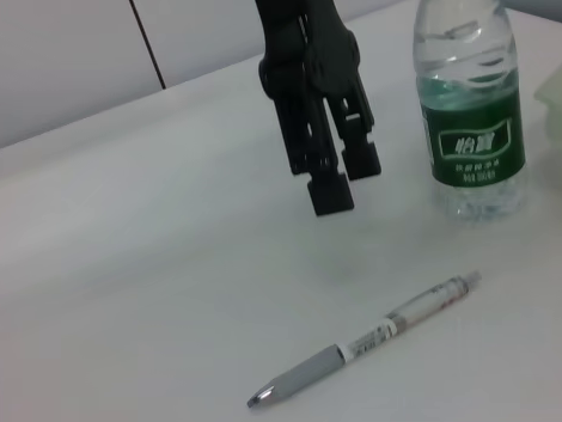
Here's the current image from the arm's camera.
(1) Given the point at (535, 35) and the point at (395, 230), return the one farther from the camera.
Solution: the point at (535, 35)
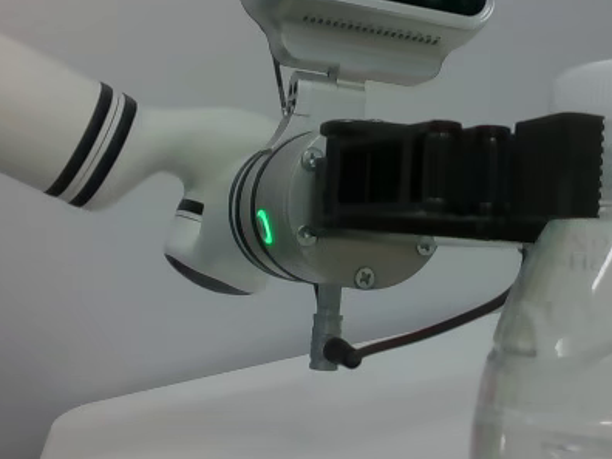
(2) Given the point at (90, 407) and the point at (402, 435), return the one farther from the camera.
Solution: the point at (90, 407)
